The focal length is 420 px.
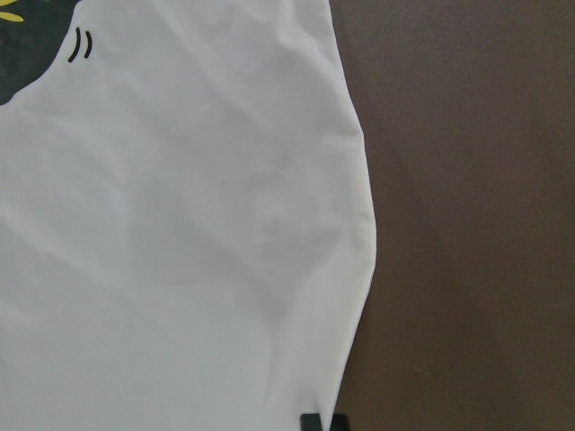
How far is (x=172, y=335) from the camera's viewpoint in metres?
0.224

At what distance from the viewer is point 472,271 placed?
201 millimetres

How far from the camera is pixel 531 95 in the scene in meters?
0.207

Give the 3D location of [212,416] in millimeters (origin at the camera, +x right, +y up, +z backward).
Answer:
(-39, -103, -212)

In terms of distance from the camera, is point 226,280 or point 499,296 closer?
point 499,296

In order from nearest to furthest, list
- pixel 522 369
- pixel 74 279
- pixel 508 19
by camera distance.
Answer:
pixel 522 369, pixel 508 19, pixel 74 279

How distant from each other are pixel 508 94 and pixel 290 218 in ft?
0.417

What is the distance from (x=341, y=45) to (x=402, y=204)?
95 millimetres

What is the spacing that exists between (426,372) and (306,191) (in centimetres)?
10.7

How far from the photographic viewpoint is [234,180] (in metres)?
0.231

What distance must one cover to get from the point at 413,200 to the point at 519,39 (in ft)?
0.326

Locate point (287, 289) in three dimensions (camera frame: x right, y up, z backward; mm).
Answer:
(-1, -39, -215)

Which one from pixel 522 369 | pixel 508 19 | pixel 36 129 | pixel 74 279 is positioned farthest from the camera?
pixel 36 129

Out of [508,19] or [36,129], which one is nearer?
[508,19]

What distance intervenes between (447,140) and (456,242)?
0.052 metres

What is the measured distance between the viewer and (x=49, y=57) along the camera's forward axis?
267 millimetres

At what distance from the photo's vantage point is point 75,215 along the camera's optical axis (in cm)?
24.7

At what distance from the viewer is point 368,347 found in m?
0.206

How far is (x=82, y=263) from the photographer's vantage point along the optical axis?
9.48 inches

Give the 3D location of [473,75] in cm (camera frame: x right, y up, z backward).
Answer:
(9.5, 7.1, -21.4)

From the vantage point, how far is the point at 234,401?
0.693 feet

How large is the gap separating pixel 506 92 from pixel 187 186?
0.175 m

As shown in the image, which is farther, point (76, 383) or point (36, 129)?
point (36, 129)
